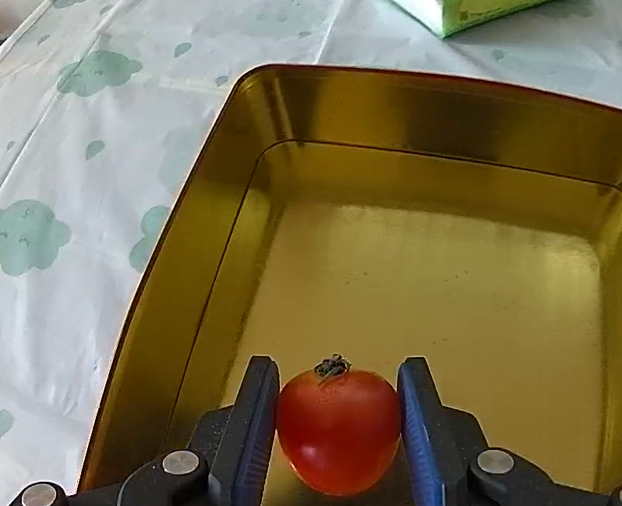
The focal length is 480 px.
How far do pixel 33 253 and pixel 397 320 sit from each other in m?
0.182

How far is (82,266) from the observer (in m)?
0.208

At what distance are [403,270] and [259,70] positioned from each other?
0.096 meters

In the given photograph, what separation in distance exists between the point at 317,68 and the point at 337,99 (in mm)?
17

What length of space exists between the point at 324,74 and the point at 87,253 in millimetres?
136

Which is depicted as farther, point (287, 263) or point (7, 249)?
point (7, 249)

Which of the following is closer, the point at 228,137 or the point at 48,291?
the point at 228,137

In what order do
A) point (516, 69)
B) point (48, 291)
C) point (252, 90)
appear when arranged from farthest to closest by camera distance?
point (516, 69), point (48, 291), point (252, 90)

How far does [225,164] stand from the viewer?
17.9 centimetres

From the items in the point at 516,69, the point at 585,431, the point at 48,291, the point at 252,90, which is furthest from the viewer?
the point at 516,69

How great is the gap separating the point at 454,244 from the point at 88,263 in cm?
16.4

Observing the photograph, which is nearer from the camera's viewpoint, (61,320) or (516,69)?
(61,320)

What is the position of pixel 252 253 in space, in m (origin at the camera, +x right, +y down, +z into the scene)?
(-0.024, 0.000, 0.197)

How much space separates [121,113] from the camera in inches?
9.99

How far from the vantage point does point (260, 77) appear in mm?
179

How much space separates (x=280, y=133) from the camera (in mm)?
207

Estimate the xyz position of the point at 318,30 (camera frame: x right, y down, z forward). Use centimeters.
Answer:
(0.3, -13.1, 26.2)

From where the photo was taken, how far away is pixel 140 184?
0.225 metres

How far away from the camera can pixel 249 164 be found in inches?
8.00

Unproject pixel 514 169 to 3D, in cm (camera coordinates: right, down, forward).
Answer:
(8.9, -3.7, 19.6)

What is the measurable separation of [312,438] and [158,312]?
65 millimetres

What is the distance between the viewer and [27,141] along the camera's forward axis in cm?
26.1

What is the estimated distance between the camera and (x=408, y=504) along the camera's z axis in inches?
5.68
